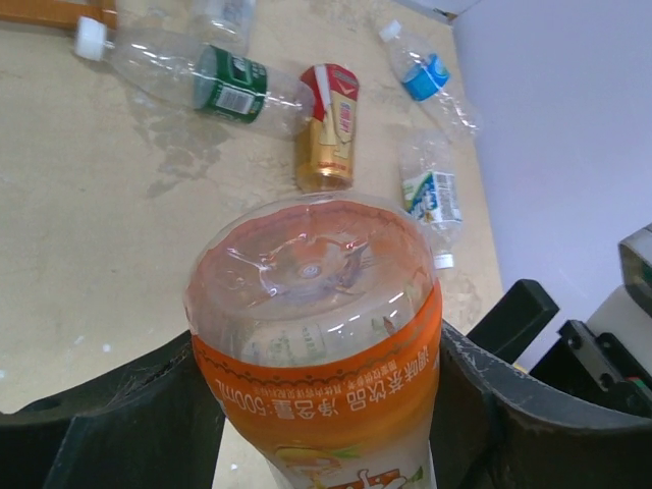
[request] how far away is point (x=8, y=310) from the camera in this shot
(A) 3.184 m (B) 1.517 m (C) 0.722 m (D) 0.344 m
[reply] D
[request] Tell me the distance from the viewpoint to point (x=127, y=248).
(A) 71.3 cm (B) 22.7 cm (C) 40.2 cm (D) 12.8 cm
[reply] C
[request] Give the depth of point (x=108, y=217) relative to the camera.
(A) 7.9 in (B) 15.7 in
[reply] B
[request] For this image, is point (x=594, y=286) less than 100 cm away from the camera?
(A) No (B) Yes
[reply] B
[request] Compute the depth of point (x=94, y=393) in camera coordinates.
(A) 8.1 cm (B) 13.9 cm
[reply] A
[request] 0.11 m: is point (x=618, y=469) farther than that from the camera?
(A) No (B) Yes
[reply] A
